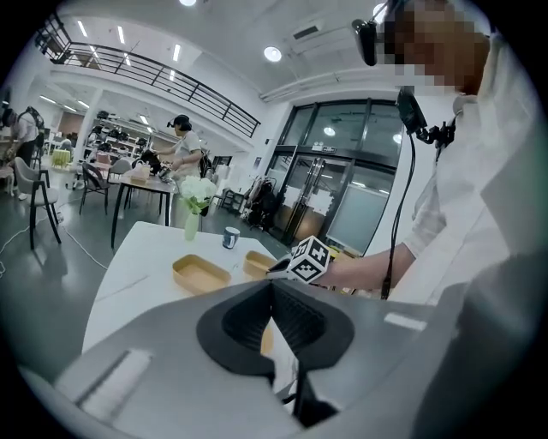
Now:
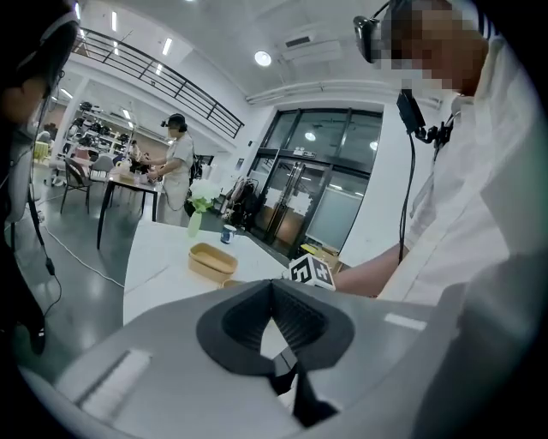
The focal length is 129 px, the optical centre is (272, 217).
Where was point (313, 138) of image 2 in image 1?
[333, 133]
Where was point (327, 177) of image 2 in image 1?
[349, 173]
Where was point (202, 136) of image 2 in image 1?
[218, 137]
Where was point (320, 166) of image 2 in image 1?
[341, 162]
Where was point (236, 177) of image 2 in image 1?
[254, 176]
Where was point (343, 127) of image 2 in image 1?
[364, 119]
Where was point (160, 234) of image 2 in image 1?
[151, 237]
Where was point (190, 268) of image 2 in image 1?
[175, 280]
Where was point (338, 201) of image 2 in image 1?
[361, 199]
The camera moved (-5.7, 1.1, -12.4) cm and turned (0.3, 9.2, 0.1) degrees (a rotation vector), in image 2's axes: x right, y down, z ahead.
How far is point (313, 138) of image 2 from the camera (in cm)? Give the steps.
Match in image 1: (333, 133)
Lens distortion: too large to triangulate
Depth ≈ 323.9 cm
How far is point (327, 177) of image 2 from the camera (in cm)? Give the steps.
Match in image 1: (349, 173)
Lens distortion: too large to triangulate
Depth ≈ 292.4 cm
